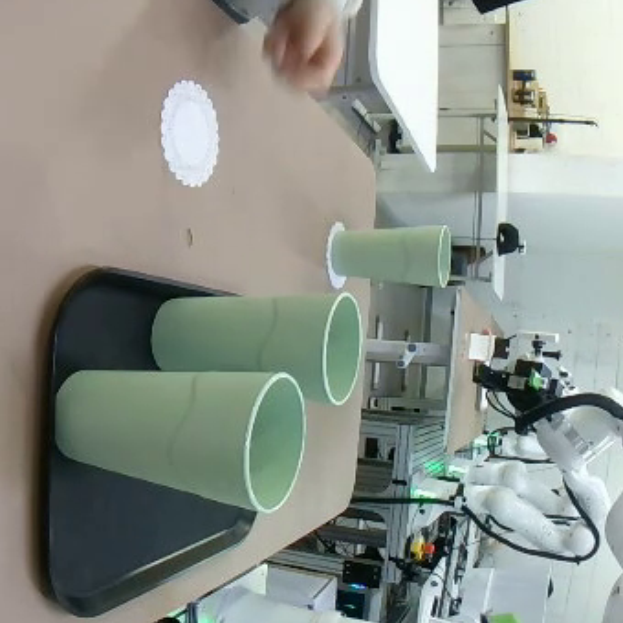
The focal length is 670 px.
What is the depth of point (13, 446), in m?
0.41
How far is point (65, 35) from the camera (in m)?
0.39
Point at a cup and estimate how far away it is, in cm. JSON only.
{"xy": [217, 437], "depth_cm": 37.3}
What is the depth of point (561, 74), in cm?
384.4
